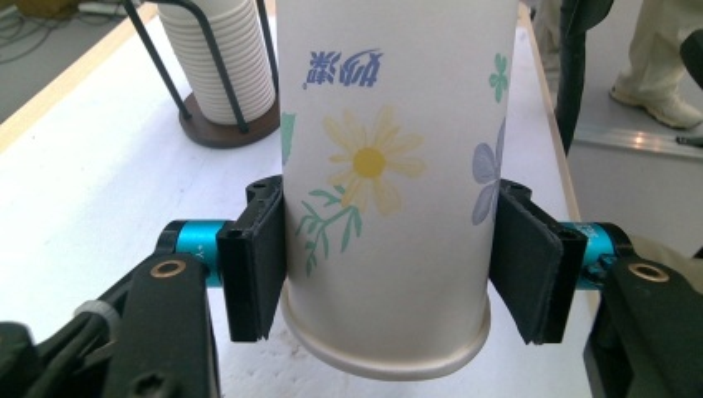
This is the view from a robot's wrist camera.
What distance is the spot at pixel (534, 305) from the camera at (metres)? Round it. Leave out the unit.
0.08

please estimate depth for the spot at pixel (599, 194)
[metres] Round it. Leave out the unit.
1.02

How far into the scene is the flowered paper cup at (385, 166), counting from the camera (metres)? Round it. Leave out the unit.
0.08

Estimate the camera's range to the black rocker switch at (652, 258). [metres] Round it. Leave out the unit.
No black rocker switch in view

